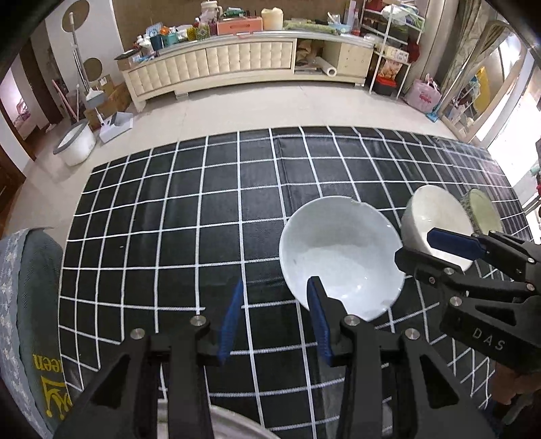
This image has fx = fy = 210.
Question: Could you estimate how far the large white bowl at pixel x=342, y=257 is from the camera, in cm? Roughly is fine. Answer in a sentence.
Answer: From the lens, the large white bowl at pixel x=342, y=257 is about 20 centimetres away.

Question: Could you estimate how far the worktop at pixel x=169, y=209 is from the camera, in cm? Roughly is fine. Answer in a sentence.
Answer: From the lens, the worktop at pixel x=169, y=209 is about 24 centimetres away.

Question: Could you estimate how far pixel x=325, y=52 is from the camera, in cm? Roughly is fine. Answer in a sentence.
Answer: From the lens, pixel x=325, y=52 is about 115 centimetres away.

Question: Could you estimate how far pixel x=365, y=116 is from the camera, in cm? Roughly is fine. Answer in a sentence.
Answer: From the lens, pixel x=365, y=116 is about 107 centimetres away.

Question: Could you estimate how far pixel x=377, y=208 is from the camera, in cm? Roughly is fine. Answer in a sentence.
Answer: From the lens, pixel x=377, y=208 is about 25 centimetres away.

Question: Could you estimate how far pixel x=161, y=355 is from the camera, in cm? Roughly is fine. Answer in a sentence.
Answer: From the lens, pixel x=161, y=355 is about 6 centimetres away.

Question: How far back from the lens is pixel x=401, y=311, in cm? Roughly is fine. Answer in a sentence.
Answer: Pixel x=401, y=311 lies at roughly 19 centimetres from the camera.

